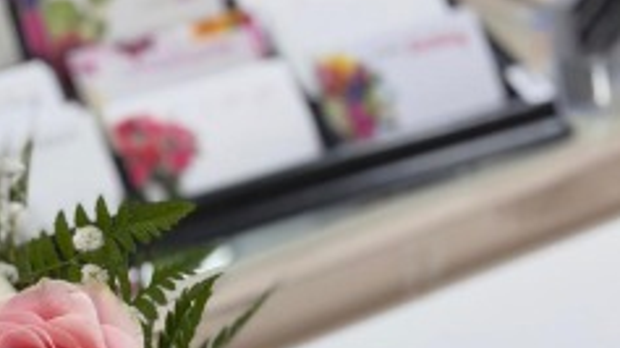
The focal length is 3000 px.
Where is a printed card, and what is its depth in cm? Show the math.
Position in the image: (213, 132)
Opposite edges: (113, 147), (310, 111)
Apparent size = sqrt((310 - 113)^2 + (147 - 111)^2) = 200 px
True size: about 8.3 cm
Depth = focal length * true size / apparent size = 3000 * 8.3 / 200 = 124.5 cm
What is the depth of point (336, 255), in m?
1.22
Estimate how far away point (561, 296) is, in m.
1.20
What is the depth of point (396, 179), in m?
1.26
